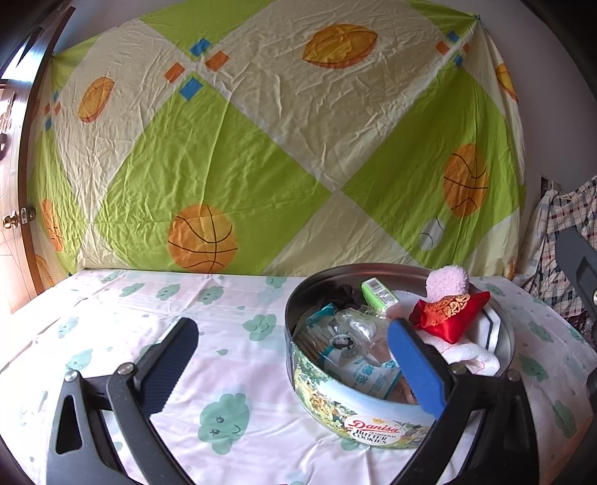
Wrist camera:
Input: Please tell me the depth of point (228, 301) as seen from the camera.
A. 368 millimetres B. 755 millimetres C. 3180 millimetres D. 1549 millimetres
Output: A. 368 millimetres
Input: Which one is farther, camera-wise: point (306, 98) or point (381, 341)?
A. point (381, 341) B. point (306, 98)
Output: B. point (306, 98)
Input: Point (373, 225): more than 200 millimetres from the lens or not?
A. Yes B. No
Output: A. Yes
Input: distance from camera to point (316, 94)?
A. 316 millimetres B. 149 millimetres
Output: A. 316 millimetres
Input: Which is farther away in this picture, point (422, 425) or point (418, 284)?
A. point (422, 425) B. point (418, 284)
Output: B. point (418, 284)
